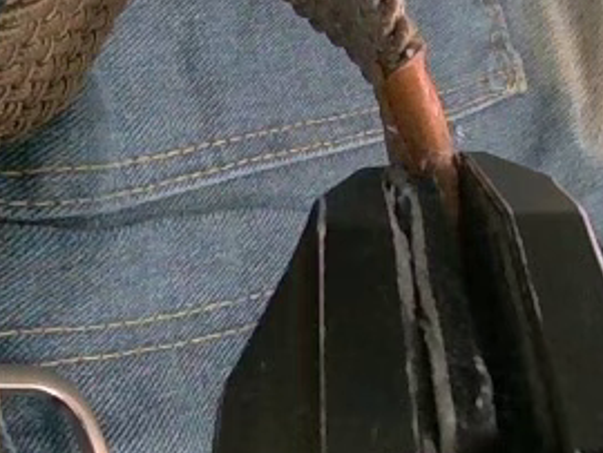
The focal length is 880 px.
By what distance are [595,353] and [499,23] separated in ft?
0.848

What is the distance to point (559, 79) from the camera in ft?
1.029

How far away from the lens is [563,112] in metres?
0.310

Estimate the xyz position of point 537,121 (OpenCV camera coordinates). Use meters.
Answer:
(0.084, -0.037, 0.303)

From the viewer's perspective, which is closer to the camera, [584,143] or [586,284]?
[586,284]

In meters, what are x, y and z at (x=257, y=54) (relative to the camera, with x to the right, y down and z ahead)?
(-0.011, -0.044, 0.222)

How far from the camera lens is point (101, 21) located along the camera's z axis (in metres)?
0.147

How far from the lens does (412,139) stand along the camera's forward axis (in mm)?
91

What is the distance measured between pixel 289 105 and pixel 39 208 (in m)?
0.078

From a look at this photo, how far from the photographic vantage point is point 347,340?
0.210 feet

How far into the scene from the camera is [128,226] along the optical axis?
184mm

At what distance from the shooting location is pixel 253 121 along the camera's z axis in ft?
0.711

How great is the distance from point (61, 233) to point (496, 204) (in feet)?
0.381

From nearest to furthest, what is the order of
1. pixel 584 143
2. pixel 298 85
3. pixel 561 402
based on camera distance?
pixel 561 402
pixel 298 85
pixel 584 143

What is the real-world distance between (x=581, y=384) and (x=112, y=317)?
0.424 feet

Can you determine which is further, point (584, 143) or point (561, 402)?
point (584, 143)

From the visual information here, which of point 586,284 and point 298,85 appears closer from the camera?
point 586,284

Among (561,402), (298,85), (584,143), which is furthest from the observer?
(584,143)

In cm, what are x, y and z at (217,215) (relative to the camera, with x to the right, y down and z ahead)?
(-1.8, -0.3, 20.1)

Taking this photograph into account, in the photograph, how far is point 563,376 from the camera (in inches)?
2.37

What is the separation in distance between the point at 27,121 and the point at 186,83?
0.185ft

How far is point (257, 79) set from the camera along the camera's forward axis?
0.221 meters

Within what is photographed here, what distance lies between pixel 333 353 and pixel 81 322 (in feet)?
0.384
